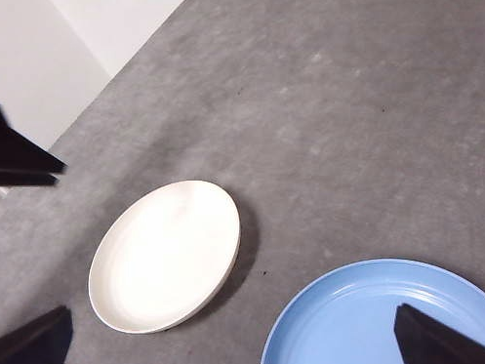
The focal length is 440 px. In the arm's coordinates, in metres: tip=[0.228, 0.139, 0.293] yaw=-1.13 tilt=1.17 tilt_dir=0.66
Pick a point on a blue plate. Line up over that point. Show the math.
Blue plate: pixel (382, 355)
Where the gripper would land: below the picture
Error right in the picture ~ 0.005 m
Error up in the picture ~ 0.097 m
Picture right, in the arm's axes = (cos(yaw), sin(yaw)) = (cos(-1.13), sin(-1.13)) = (0.427, -0.904)
Picture up, in the arm's axes = (-sin(yaw), cos(yaw)) = (0.904, 0.427)
Move = error right * picture right + error up * picture up = 0.005 * (0.427, -0.904) + 0.097 * (0.904, 0.427) = (0.090, 0.037) m
New position = tip + move = (0.228, 0.139) + (0.090, 0.037) = (0.318, 0.176) m
Length of the move = sqrt(0.090**2 + 0.037**2) = 0.097 m
Already lined up (within 0.02 m)? 0.097 >= 0.02, so no
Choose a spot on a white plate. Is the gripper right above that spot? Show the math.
White plate: pixel (165, 257)
Where the gripper would land: below the picture
Error right in the picture ~ -0.213 m
Error up in the picture ~ 0.257 m
Picture right, in the arm's axes = (cos(yaw), sin(yaw)) = (cos(-1.13), sin(-1.13)) = (0.427, -0.904)
Picture up, in the arm's axes = (-sin(yaw), cos(yaw)) = (0.904, 0.427)
Move = error right * picture right + error up * picture up = -0.213 * (0.427, -0.904) + 0.257 * (0.904, 0.427) = (0.141, 0.302) m
New position = tip + move = (0.228, 0.139) + (0.141, 0.302) = (0.369, 0.441) m
Length of the move = sqrt(0.141**2 + 0.302**2) = 0.333 m
Lined up (within 0.02 m)? 0.333 >= 0.02, so no
